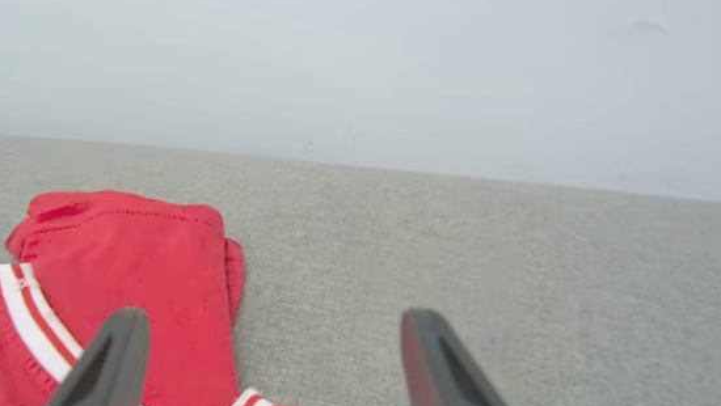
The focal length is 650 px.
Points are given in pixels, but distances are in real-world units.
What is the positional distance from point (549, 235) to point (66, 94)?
524 millimetres

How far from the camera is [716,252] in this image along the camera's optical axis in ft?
1.237

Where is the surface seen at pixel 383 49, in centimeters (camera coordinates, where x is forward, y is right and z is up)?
(59.0, 1.8, 13.3)

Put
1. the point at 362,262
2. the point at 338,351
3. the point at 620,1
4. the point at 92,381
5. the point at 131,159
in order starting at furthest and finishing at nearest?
the point at 620,1
the point at 131,159
the point at 362,262
the point at 338,351
the point at 92,381

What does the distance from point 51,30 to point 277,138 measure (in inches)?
10.01

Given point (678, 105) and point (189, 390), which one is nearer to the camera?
point (189, 390)

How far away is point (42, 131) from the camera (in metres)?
0.692

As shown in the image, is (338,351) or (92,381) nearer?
(92,381)

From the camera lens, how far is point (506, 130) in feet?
1.976

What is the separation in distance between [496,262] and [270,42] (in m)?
0.348

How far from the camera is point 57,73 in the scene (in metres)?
0.655

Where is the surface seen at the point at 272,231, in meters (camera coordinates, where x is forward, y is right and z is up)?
(0.365, -0.051, -0.016)

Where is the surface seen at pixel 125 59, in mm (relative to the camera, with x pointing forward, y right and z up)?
(636, -235, 144)

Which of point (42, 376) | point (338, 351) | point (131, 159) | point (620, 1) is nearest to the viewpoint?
point (42, 376)

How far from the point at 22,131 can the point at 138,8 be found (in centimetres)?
21.7

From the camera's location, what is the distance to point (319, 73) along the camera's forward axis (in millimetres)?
610

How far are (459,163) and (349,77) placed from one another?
12.9cm

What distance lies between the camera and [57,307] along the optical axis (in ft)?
0.788

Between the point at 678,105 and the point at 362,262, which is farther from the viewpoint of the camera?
the point at 678,105

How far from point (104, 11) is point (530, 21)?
0.388m

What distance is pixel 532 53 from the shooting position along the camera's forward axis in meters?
0.572

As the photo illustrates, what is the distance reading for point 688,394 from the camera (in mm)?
271

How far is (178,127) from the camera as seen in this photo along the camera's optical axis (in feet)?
2.157
